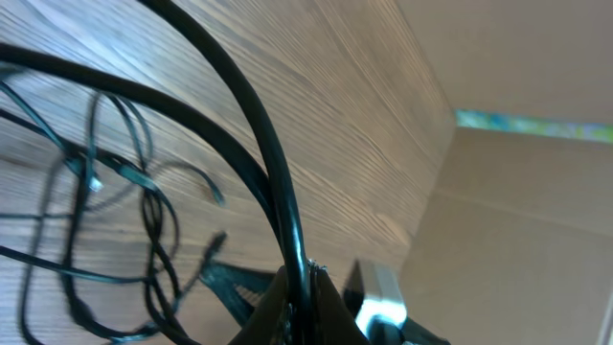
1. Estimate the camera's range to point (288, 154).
49.3 centimetres
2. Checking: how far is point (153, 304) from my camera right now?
38.9 centimetres
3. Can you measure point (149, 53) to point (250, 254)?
30.7 centimetres
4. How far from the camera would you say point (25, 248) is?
28.9 centimetres
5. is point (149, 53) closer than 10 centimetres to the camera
No
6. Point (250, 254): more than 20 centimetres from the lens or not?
Yes
